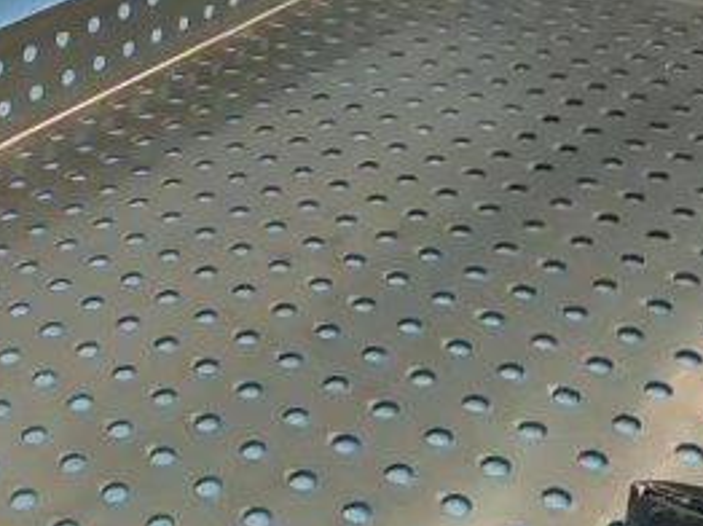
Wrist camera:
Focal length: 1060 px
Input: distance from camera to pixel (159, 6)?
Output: 16.3 inches
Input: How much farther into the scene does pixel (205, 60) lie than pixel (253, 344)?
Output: 5.4 inches
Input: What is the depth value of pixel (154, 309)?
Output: 11.7 inches
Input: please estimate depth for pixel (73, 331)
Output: 11.4 inches
